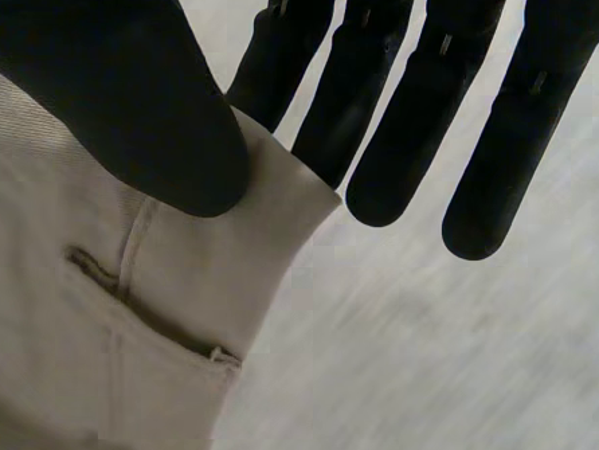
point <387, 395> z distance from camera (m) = 0.51
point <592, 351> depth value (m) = 0.53
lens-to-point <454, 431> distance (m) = 0.51
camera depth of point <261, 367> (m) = 0.52
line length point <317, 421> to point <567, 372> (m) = 0.26
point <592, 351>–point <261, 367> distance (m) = 0.34
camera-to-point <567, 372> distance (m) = 0.52
